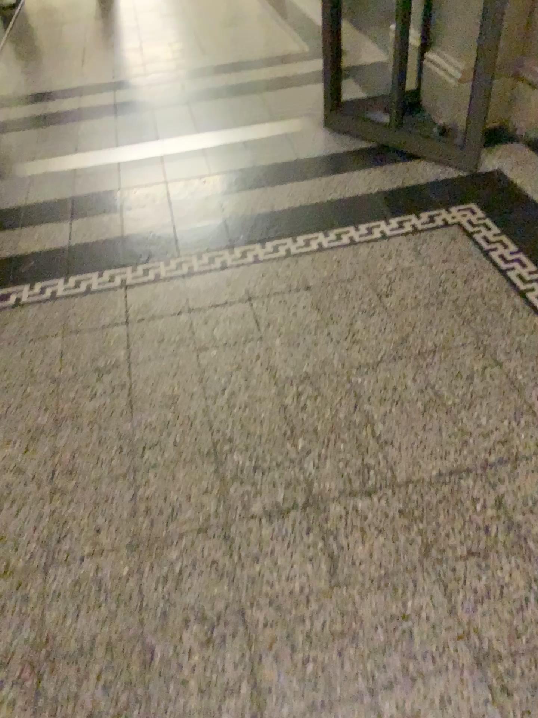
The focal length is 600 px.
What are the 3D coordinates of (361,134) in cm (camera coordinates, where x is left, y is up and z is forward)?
(-44, 102, 279)

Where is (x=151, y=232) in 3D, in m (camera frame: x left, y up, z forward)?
(0.45, 0.46, 2.30)

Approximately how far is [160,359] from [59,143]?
1.84 meters

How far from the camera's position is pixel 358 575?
4.01ft

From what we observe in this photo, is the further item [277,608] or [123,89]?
[123,89]

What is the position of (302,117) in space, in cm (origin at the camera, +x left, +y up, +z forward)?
(-18, 119, 303)

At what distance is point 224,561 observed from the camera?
50.0 inches

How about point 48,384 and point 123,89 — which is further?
point 123,89

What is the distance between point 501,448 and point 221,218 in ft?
4.56

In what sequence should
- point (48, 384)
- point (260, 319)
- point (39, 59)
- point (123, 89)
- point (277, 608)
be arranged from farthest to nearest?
1. point (39, 59)
2. point (123, 89)
3. point (260, 319)
4. point (48, 384)
5. point (277, 608)

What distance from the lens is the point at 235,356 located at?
174 centimetres

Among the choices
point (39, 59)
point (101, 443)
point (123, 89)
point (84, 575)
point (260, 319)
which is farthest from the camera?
point (39, 59)

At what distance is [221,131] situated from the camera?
298 centimetres

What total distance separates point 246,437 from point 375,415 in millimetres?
337

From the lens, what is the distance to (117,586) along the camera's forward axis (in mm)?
1247

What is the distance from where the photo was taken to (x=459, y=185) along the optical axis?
238cm

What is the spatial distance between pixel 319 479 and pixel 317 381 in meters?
0.32

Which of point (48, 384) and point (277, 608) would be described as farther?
point (48, 384)

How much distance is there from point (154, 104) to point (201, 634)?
2.97 meters

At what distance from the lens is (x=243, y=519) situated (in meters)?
1.34

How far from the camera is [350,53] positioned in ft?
11.9

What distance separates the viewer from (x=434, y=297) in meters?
1.87

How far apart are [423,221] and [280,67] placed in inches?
75.8
